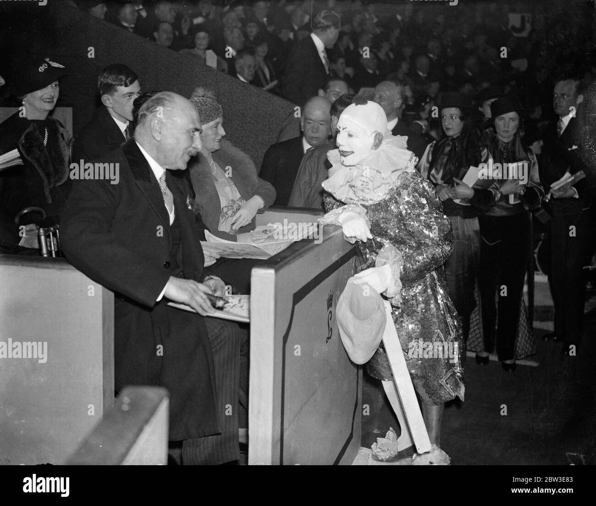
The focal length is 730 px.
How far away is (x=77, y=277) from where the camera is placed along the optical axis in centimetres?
242

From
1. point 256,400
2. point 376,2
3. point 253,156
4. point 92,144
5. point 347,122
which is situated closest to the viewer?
point 256,400

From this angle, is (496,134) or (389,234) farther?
(496,134)

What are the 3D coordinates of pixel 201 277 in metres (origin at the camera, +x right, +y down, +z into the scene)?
(-0.39, 0.10, 2.92)

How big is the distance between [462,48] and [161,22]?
325 centimetres

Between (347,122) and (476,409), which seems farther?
(476,409)

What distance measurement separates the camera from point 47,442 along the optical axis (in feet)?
8.30

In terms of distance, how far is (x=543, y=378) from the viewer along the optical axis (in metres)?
4.66

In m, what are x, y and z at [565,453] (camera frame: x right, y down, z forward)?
(1.36, 1.02, 3.70)

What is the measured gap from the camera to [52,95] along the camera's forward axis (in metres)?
3.82

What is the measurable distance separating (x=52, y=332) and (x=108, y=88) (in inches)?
77.4

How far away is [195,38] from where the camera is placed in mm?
7047

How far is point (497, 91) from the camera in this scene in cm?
561

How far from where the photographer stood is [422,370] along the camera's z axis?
3195mm

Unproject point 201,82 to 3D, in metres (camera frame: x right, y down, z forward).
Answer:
(-0.86, -1.51, 6.43)

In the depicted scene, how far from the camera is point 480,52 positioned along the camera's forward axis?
798 centimetres

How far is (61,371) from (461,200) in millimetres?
3079

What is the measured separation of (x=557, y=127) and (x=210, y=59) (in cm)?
336

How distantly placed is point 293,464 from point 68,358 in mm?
846

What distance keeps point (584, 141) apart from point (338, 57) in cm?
350

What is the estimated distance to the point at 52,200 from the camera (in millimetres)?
3781

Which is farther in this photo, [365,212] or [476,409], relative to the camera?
[476,409]

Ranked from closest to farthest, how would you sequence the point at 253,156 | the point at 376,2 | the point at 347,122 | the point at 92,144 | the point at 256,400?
the point at 256,400 < the point at 347,122 < the point at 92,144 < the point at 253,156 < the point at 376,2
